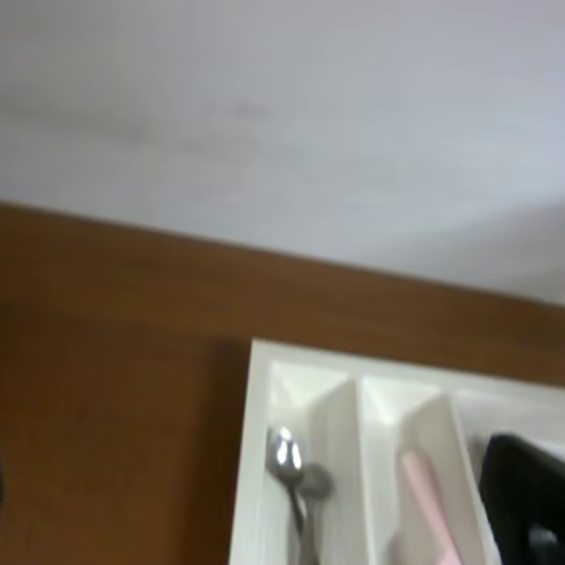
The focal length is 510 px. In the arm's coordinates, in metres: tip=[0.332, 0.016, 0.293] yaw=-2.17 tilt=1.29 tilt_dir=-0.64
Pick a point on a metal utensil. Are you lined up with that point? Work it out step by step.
Metal utensil: pixel (317, 484)
Where the gripper would land, going straight down: below the picture
Offset right in the picture ≈ 0.100 m
Offset up in the picture ≈ 0.143 m
Picture right, in the arm's axes = (cos(yaw), sin(yaw)) = (cos(-2.17), sin(-2.17)) = (-0.564, -0.826)
Picture up, in the arm's axes = (-sin(yaw), cos(yaw)) = (0.826, -0.564)
Move = offset right × picture right + offset up × picture up = 0.100 × (-0.564, -0.826) + 0.143 × (0.826, -0.564) = (0.062, -0.163) m
New position = tip + move = (0.332, 0.016) + (0.062, -0.163) = (0.394, -0.147) m
Length of the move = √(0.062² + (-0.163)²) = 0.174 m
Lined up (within 0.02 m)? 0.174 ≥ 0.02, so no
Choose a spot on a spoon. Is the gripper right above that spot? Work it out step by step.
Spoon: pixel (283, 462)
Where the gripper would land, going straight down: below the picture
Offset right in the picture ≈ 0.073 m
Offset up in the picture ≈ 0.160 m
Picture right, in the arm's axes = (cos(yaw), sin(yaw)) = (cos(-2.17), sin(-2.17)) = (-0.564, -0.826)
Picture up, in the arm's axes = (-sin(yaw), cos(yaw)) = (0.826, -0.564)
Move = offset right × picture right + offset up × picture up = 0.073 × (-0.564, -0.826) + 0.160 × (0.826, -0.564) = (0.091, -0.151) m
New position = tip + move = (0.332, 0.016) + (0.091, -0.151) = (0.423, -0.135) m
Length of the move = √(0.091² + (-0.151)²) = 0.176 m
Lined up (within 0.02 m)? 0.176 ≥ 0.02, so no
